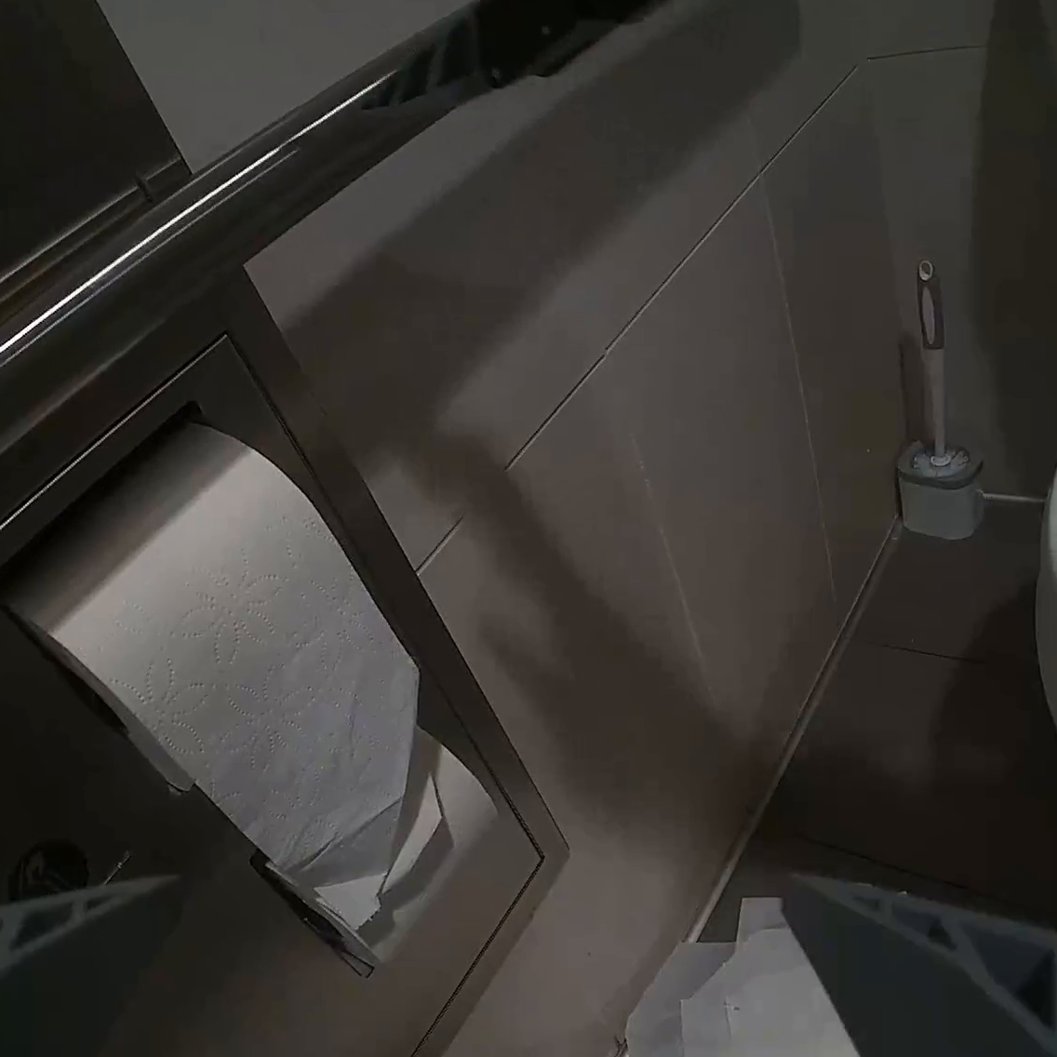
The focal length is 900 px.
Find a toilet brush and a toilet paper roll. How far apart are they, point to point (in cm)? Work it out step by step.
Toilet brush: at (939, 491), depth ≈ 120.4 cm
Toilet paper roll: at (203, 600), depth ≈ 37.6 cm
Difference in the image plane ≈ 77.5 cm
Depth difference = 120.4 - 37.6 = 82.8 cm
Total distance = √(difference in the image plane² + depth difference²) = √(77.5² + 82.8²) = 113.4 cm
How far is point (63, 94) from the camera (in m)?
0.332
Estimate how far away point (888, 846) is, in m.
0.963
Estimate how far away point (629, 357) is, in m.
0.681
